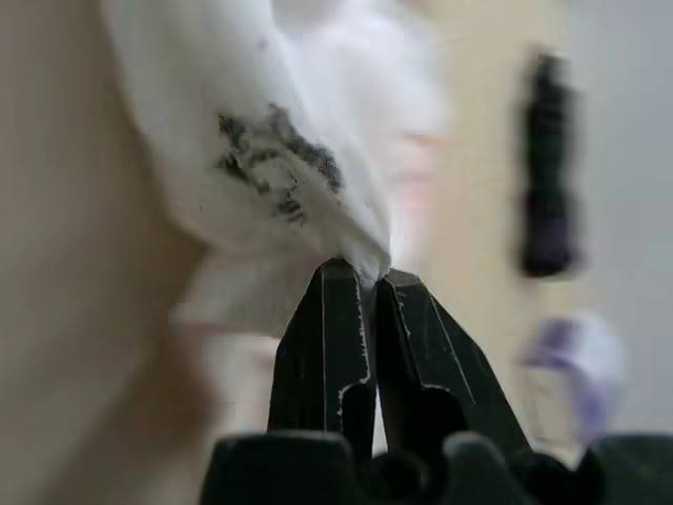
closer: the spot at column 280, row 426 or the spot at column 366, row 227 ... the spot at column 280, row 426
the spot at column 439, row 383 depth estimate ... 6.1 cm
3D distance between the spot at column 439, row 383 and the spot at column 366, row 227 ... 3.1 cm
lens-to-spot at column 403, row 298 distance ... 7.4 cm
